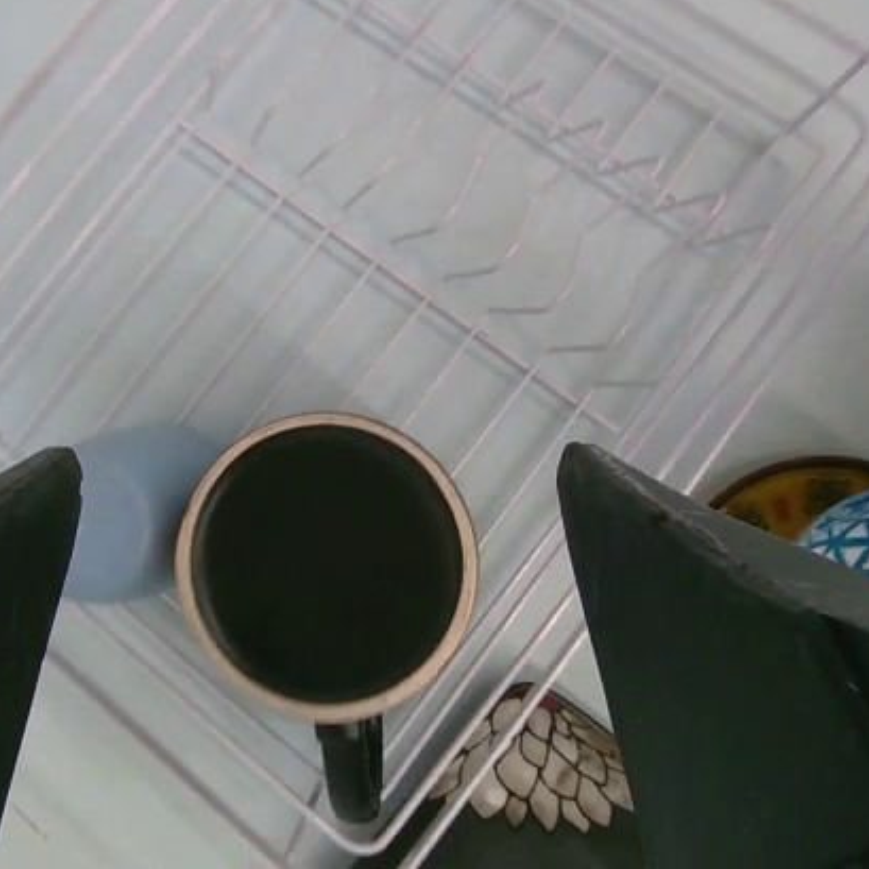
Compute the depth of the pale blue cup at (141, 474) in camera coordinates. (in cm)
About 30.0 centimetres
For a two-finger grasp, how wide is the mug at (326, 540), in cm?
About 9.7 centimetres
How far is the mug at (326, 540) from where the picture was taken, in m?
About 0.283 metres
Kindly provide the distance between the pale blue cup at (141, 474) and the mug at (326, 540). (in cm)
About 7.2 centimetres
